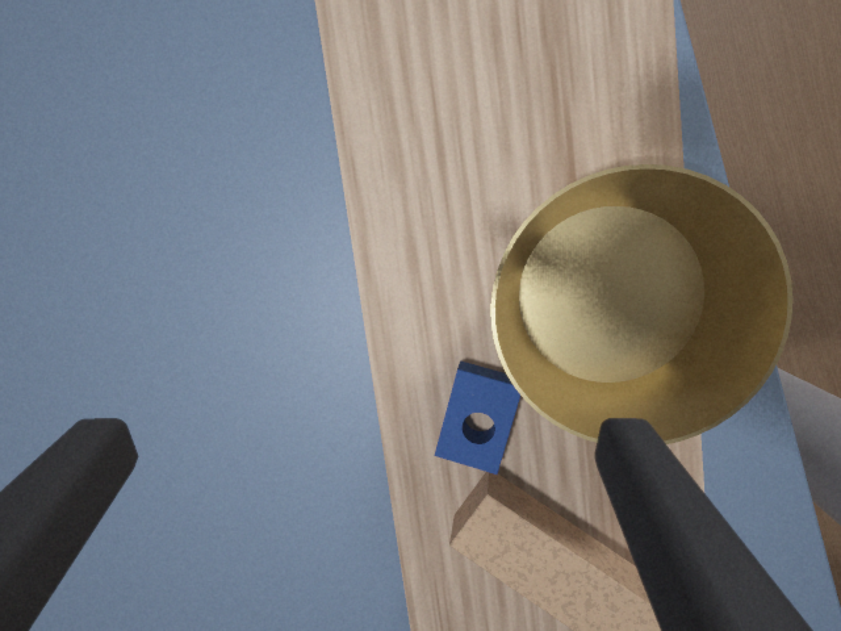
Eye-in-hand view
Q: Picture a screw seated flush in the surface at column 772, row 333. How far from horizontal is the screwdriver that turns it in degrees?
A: 9
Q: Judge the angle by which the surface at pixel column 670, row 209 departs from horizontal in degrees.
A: 76
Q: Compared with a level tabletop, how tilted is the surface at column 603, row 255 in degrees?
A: 0
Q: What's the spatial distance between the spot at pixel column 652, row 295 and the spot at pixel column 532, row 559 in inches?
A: 7.0
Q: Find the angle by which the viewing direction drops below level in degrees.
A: 77
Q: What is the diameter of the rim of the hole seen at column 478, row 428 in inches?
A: 0.8
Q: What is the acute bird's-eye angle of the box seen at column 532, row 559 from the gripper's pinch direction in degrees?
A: 33
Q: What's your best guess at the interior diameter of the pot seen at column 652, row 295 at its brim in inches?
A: 5.4
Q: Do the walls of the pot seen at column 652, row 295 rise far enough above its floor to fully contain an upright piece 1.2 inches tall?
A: yes
